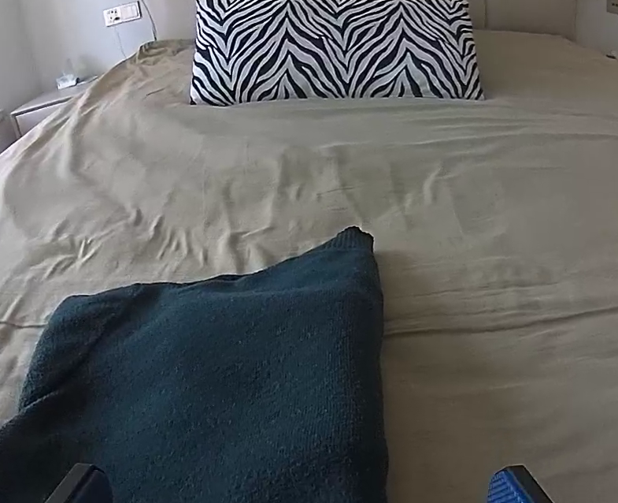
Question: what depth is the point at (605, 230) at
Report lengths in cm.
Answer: 46.8 centimetres

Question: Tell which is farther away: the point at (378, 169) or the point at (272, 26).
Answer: The point at (272, 26)

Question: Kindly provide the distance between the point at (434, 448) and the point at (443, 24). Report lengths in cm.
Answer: 84.4 centimetres

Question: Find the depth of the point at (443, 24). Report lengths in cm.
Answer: 86.5 centimetres

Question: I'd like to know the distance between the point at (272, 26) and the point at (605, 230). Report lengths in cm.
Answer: 70.1 centimetres

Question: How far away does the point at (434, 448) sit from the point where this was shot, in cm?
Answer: 26.7 centimetres

